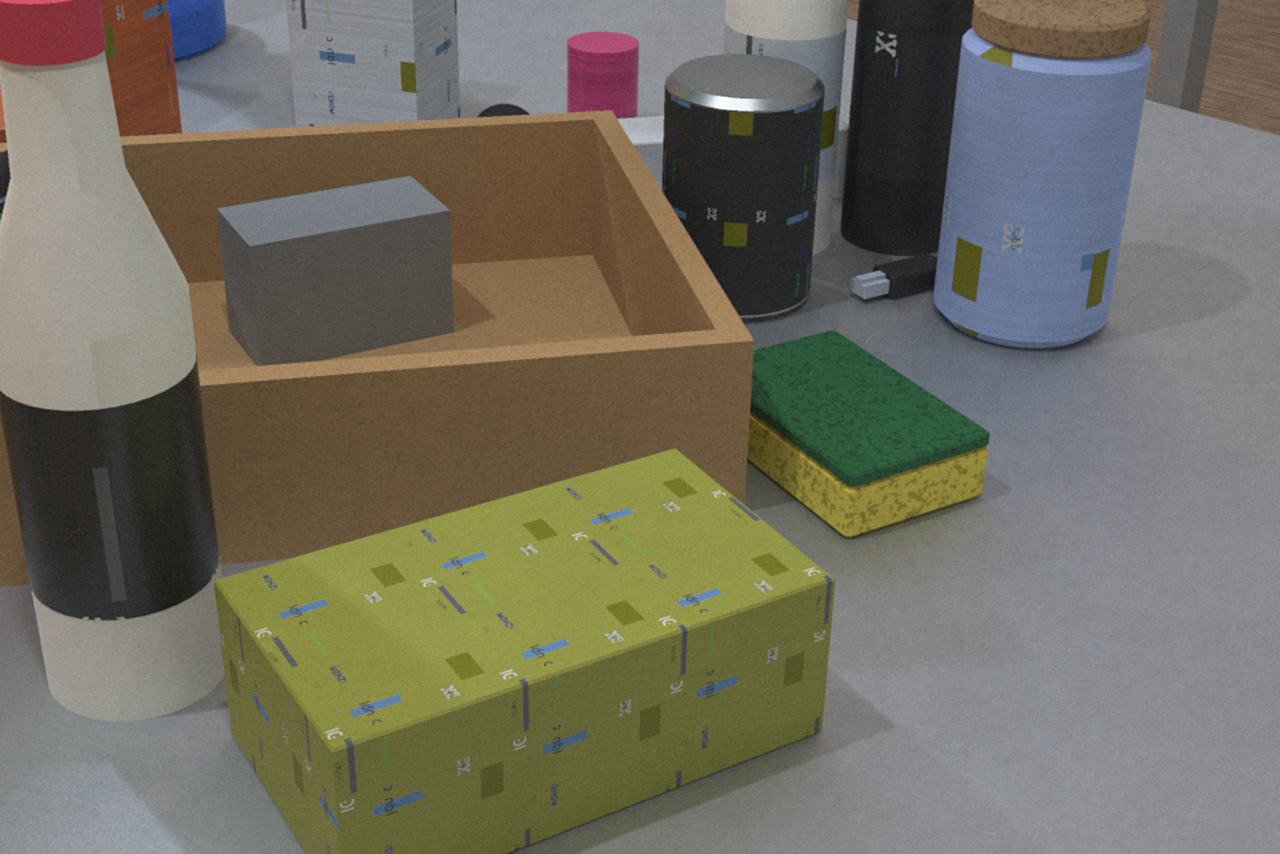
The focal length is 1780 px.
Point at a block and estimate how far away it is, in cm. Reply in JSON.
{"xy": [337, 271], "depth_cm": 77.9}
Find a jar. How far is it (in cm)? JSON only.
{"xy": [1041, 167], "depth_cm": 77.8}
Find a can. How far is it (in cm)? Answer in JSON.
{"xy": [746, 173], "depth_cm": 80.4}
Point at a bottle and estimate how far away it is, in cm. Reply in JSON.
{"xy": [99, 390], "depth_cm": 51.8}
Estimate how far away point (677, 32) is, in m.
1.252
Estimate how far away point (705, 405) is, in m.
0.668
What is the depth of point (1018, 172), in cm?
78.3
